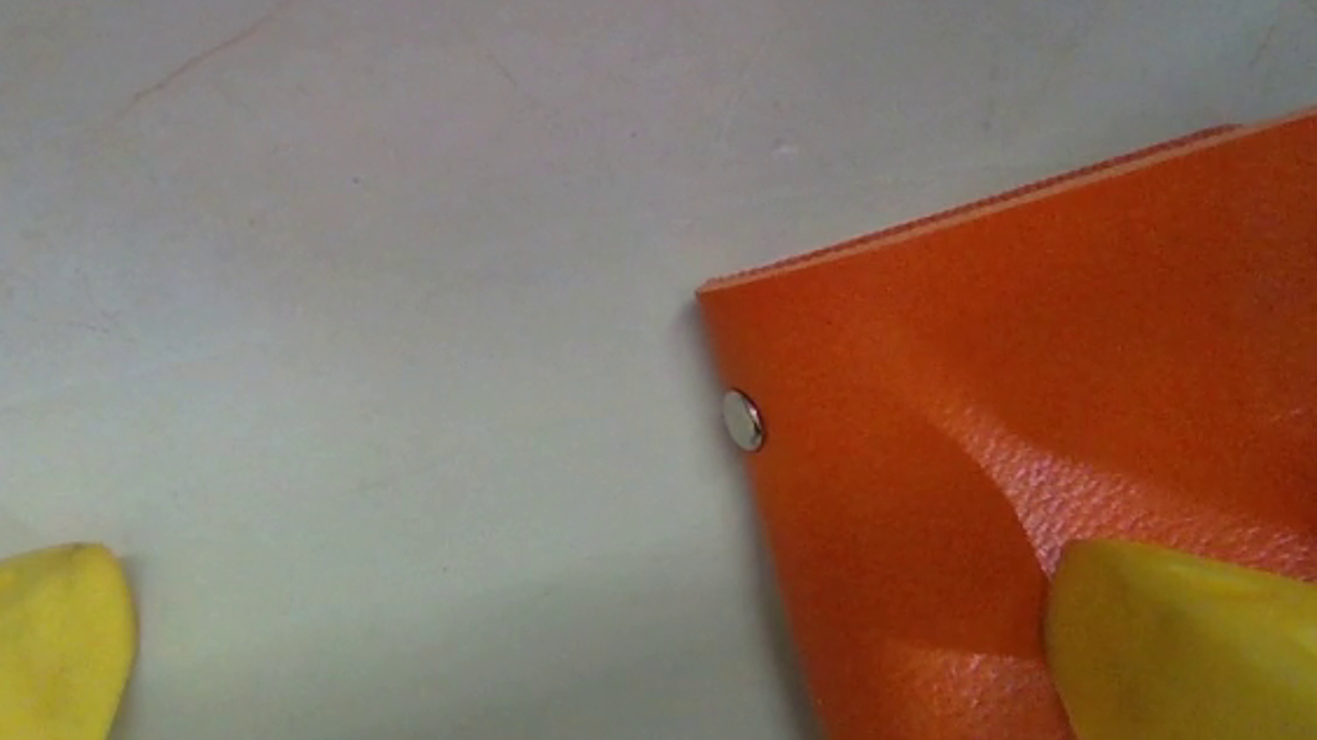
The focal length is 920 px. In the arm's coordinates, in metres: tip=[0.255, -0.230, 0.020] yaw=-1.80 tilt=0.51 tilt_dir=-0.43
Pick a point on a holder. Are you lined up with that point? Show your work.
Holder: at (1040, 437)
Going straight down, the gripper lands at: (581, 575)
Offset right in the image ~ 0.044 m
Offset up in the image ~ 0.014 m
Image right, in the arm's axes = (cos(yaw), sin(yaw)) = (cos(-1.80), sin(-1.80)) = (-0.227, -0.974)
Image up, in the arm's axes = (-sin(yaw), cos(yaw)) = (0.974, -0.227)
Move = offset right * image right + offset up * image up = 0.044 * (-0.227, -0.974) + 0.014 * (0.974, -0.227) = (0.004, -0.046) m
New position = tip + move = (0.255, -0.230) + (0.004, -0.046) = (0.259, -0.276) m
Length of the move = sqrt(0.004**2 + (-0.046)**2) = 0.046 m
Lined up (within 0.02 m)? 0.046 >= 0.02, so no
